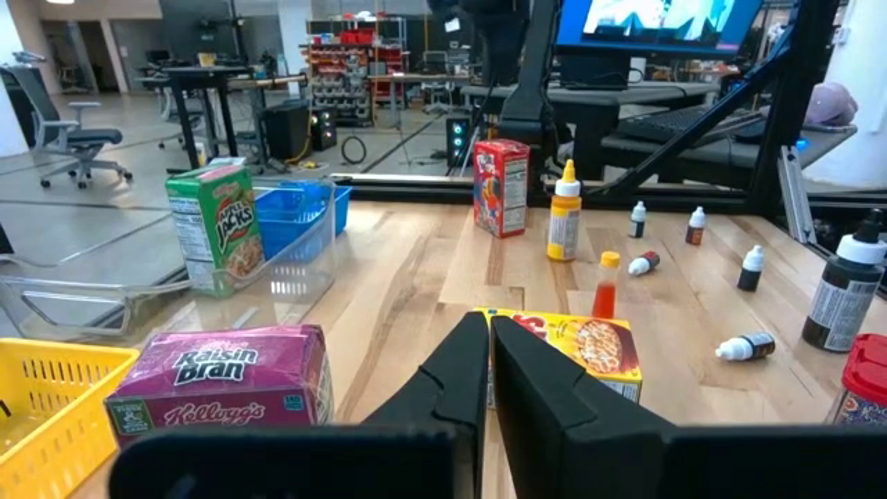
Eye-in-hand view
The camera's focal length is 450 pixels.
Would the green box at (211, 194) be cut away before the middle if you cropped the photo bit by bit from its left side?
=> Yes
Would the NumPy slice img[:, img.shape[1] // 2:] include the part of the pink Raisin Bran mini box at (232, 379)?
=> No
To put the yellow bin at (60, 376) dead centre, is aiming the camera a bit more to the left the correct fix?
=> Yes
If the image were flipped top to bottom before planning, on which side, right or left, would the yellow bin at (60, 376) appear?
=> Left
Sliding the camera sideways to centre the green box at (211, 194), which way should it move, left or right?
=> Left
